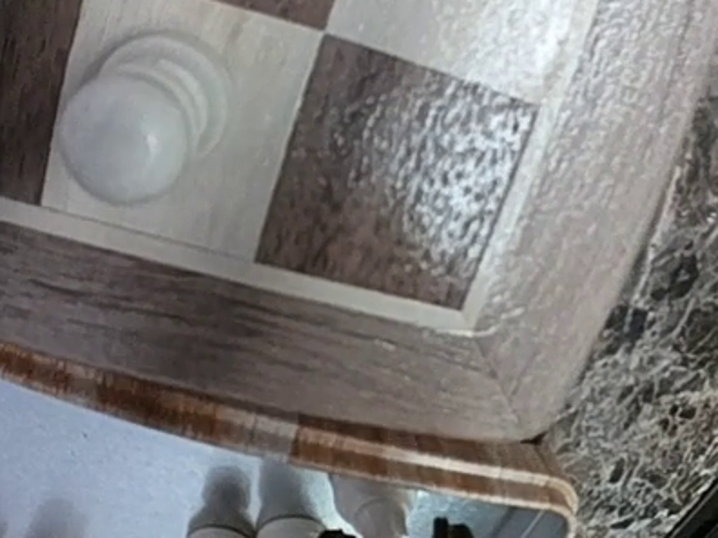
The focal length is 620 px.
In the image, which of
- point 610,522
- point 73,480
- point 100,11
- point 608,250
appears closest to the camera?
point 100,11

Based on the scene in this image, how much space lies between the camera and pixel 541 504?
0.11 meters

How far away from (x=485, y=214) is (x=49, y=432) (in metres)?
0.09

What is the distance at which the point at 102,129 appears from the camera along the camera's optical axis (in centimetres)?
4.5

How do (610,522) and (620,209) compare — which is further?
(610,522)

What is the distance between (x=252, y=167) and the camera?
75 millimetres

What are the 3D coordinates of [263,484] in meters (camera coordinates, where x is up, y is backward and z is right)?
(-0.044, -0.122, -0.020)

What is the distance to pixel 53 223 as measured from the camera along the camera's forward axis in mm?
74

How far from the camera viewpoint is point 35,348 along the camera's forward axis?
0.08 metres

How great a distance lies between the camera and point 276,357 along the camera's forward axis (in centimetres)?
8.7

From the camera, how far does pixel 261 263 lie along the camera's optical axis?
80 millimetres

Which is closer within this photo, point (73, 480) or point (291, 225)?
point (291, 225)

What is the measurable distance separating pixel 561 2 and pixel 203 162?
0.05 m

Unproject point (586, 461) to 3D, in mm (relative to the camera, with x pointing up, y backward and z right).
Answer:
(-47, -138, 54)

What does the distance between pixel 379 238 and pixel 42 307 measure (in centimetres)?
4.8

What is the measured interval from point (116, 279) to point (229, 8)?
0.124 feet

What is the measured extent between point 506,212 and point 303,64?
0.110 ft

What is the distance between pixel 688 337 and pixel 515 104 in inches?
3.31

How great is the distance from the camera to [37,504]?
0.391 ft

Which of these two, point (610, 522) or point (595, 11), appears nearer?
point (595, 11)

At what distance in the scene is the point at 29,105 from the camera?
68mm

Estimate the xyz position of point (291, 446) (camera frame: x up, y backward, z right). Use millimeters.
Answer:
(-27, -93, -11)

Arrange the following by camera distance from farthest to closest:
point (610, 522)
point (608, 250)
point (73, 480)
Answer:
point (610, 522)
point (73, 480)
point (608, 250)
